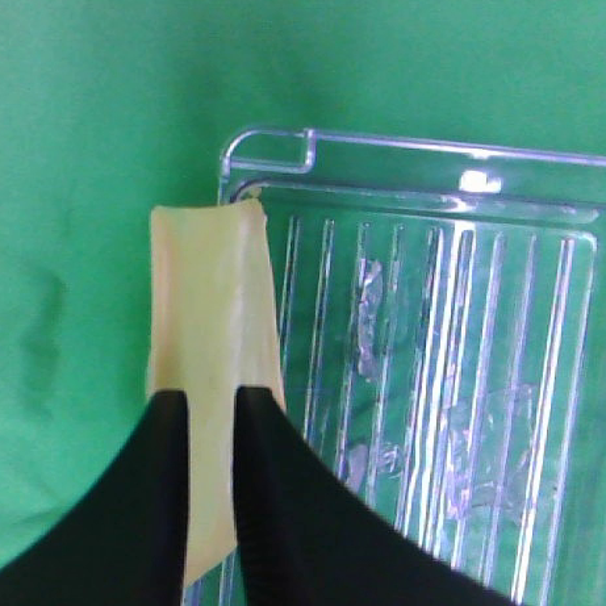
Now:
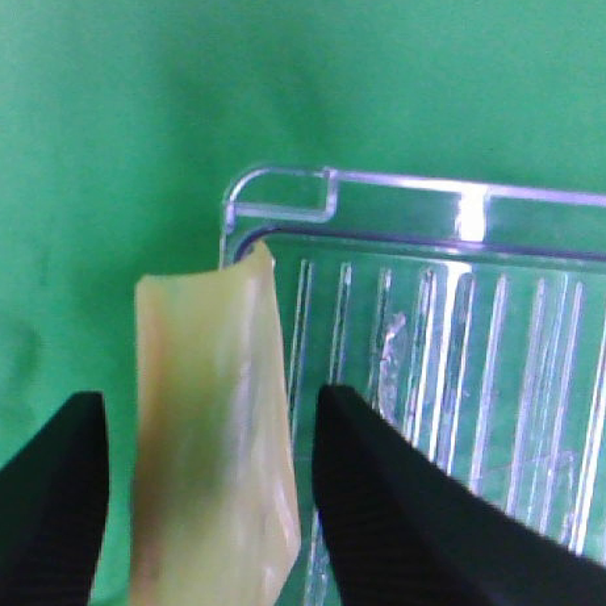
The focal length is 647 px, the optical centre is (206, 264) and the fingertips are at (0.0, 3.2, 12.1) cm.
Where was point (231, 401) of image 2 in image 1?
[228, 314]
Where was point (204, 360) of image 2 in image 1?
[206, 277]
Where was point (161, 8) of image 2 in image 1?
out of view
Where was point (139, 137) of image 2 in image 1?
[150, 111]
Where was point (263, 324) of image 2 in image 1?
[254, 256]
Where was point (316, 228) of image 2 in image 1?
[298, 177]
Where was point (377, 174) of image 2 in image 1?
[352, 135]
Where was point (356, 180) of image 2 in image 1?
[333, 139]
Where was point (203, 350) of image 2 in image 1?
[204, 268]
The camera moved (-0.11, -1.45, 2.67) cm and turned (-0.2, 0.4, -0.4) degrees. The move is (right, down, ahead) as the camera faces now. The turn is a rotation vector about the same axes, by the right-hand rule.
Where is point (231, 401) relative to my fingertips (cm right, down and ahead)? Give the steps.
In image 1: (228, 314)
Lens distortion: small
Corrected for the turn = (228, 314) rotated by (0.2, -0.4, 0.4) degrees = (223, 312)
Shift in y = 312 - 401 = -89 px
Pixels from centre = 312 - 264 = 48 px
Depth = (focal length × move down - pixels from centre × move ahead) / shift = (647 × (-1.45) - 48 × 2.67) / (-89) = (-938.15 - 128.16) / (-89) = -1066.31 / (-89) = 12.0 cm
Right of the camera = (x - centre x) × depth / focal length = (231 - 206) × 12.0 / 647 = 0.5 cm
Down from the camera = (y - centre y) × depth / focal length = (401 - 264) × 12.0 / 647 = 2.5 cm
Offset = (right, down, depth) - fingertips = (0.5, 2.5, 12.0) - (0.0, 3.2, 12.1) = (0.5, -0.7, -0.1) cm
Would the fingertips close on that exact spot? yes
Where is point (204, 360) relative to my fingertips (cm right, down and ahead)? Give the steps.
In image 1: (206, 277)
Lens distortion: small
Corrected for the turn = (206, 277) rotated by (0.2, -0.4, 0.4) degrees = (201, 275)
Shift in y = 275 - 360 = -85 px
Pixels from centre = 275 - 264 = 11 px
Depth = (focal length × move down - pixels from centre × move ahead) / shift = (647 × (-1.45) - 11 × 2.67) / (-85) = (-938.15 - 29.37) / (-85) = -967.52 / (-85) = 11.4 cm
Right of the camera = (x - centre x) × depth / focal length = (204 - 206) × 11.4 / 647 = 0.0 cm
Down from the camera = (y - centre y) × depth / focal length = (360 - 264) × 11.4 / 647 = 1.7 cm
Offset = (right, down, depth) - fingertips = (0.0, 1.7, 11.4) - (0.0, 3.2, 12.1) = (0.0, -1.5, -0.7) cm
Would the fingertips close on that exact spot? maybe
